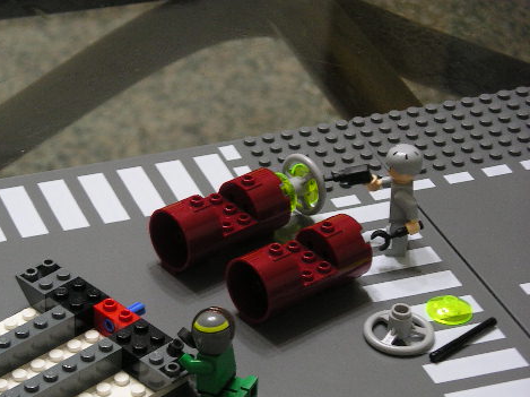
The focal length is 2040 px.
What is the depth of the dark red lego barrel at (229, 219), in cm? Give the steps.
Edges: (153, 247), (285, 191)
Actual size: about 5.2 cm
Apparent size = sqrt((285 - 153)^2 + (247 - 191)^2) = 143 px
Distance from the camera = focal length * actual size / apparent size = 2040 * 5.2 / 143 = 74.2 cm
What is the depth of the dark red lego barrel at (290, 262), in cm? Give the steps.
Edges: (230, 299), (363, 235)
Actual size: about 5.2 cm
Apparent size = sqrt((363 - 230)^2 + (299 - 235)^2) = 148 px
Distance from the camera = focal length * actual size / apparent size = 2040 * 5.2 / 148 = 71.7 cm
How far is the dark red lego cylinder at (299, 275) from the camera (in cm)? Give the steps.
Edges: (231, 299), (363, 235)
Actual size: about 5.1 cm
Apparent size = sqrt((363 - 231)^2 + (299 - 235)^2) = 147 px
Distance from the camera = focal length * actual size / apparent size = 2040 * 5.1 / 147 = 70.8 cm
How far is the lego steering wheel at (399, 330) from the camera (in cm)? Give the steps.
Edges: (362, 333), (435, 333)
Actual size: about 2.5 cm
Apparent size = 435 - 362 = 73 px
Distance from the camera = focal length * actual size / apparent size = 2040 * 2.5 / 73 = 69.9 cm
